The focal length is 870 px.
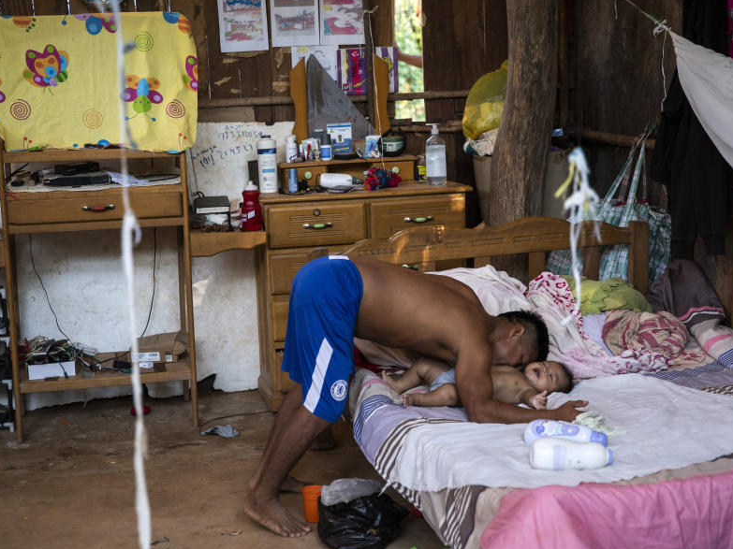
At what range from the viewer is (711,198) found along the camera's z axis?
3.52m

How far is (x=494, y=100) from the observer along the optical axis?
457cm

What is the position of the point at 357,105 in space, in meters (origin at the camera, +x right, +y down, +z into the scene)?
(-0.05, -0.92, 4.74)

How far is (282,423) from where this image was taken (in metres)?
3.20

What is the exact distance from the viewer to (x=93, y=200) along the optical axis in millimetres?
3919

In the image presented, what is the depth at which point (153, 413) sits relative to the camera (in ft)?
14.6

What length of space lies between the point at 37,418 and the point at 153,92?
1.78 m

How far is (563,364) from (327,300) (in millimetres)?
1032

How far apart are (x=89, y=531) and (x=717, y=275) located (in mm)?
2789

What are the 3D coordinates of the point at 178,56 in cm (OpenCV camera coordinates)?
(-87, -101, 400)

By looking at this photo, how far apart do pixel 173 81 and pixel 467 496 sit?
2.51 metres

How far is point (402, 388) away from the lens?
3321 millimetres

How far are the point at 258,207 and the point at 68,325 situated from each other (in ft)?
4.14

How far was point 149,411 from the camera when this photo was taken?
4477 millimetres

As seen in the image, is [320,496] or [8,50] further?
[8,50]

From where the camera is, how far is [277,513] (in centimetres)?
306

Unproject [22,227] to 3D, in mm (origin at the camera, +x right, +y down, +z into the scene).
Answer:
(-1558, -212, 3898)

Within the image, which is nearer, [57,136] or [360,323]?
[360,323]

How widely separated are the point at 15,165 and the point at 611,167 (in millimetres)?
3139

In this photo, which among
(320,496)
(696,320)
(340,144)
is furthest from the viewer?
(340,144)

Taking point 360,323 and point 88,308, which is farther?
point 88,308

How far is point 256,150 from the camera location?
4548 millimetres

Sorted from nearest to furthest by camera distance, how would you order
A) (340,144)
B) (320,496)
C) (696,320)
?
(320,496)
(696,320)
(340,144)
